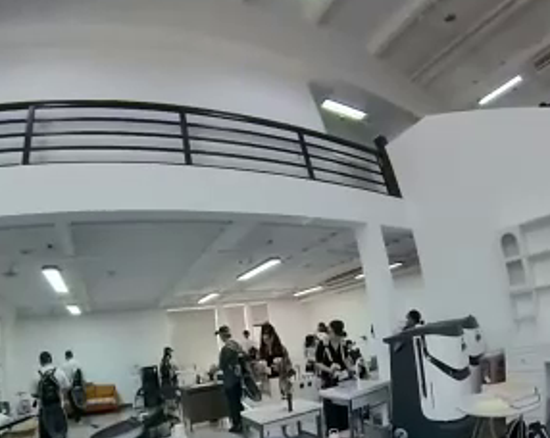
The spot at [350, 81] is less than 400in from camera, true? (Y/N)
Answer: Y
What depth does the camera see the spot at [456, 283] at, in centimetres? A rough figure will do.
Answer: Roughly 347cm from the viewpoint.
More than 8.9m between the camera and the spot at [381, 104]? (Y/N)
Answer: N
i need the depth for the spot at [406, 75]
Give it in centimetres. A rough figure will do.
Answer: Around 649cm.
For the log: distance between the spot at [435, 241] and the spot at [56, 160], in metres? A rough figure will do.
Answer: I get 4.38m.
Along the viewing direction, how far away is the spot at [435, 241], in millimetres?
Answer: Approximately 3832mm.
